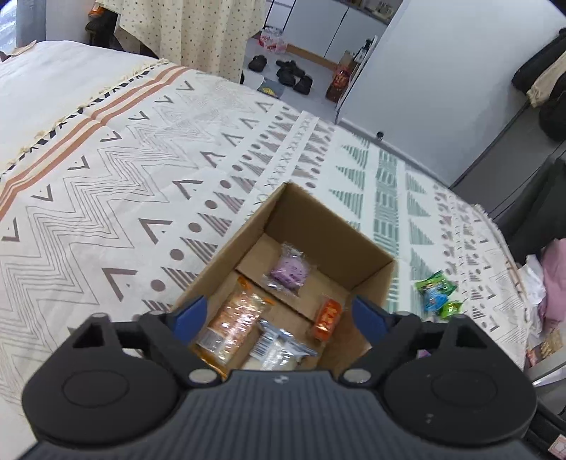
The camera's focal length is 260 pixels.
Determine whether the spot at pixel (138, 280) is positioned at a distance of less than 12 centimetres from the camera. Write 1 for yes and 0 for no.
0
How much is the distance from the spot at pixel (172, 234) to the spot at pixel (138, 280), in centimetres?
7.2 centimetres.
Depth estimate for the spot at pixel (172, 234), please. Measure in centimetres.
30.5 centimetres.
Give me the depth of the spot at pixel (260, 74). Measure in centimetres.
163.8 centimetres.
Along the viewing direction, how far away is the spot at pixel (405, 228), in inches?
18.4 inches.
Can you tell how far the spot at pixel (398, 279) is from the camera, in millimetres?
389 millimetres.
